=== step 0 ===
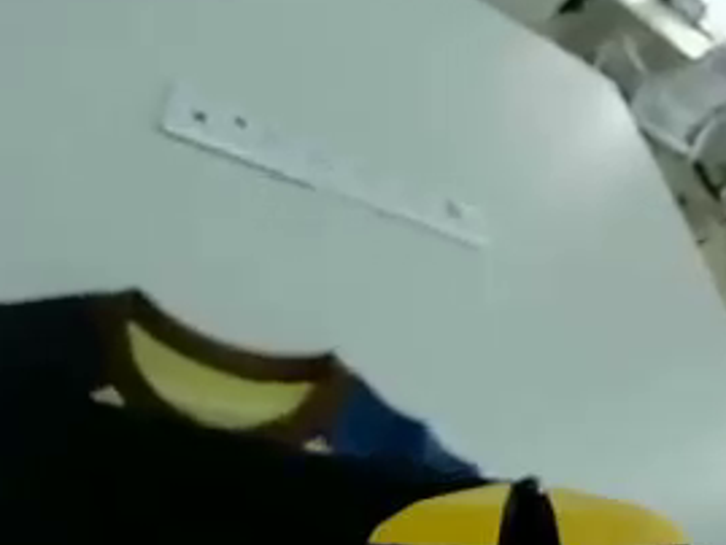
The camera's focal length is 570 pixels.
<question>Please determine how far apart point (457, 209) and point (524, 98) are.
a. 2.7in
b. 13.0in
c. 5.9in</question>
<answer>b</answer>
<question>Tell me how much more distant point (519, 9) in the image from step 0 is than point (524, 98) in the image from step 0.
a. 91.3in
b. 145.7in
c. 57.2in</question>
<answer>c</answer>
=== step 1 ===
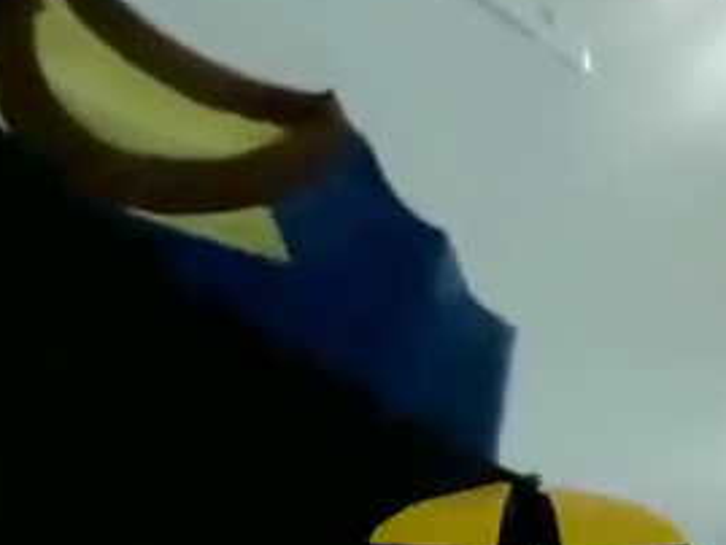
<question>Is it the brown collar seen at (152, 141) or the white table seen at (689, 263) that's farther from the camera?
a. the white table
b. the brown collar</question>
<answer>a</answer>
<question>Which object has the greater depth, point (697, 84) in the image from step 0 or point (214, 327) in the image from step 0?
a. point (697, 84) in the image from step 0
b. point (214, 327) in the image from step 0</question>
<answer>a</answer>
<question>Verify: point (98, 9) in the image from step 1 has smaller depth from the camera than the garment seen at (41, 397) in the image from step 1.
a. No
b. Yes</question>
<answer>a</answer>
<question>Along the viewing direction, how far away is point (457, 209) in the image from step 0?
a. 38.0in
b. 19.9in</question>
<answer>b</answer>
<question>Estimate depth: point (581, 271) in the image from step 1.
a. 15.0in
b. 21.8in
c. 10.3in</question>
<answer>c</answer>
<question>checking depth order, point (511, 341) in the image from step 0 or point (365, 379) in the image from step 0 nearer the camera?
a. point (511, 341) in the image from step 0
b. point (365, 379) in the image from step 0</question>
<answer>b</answer>
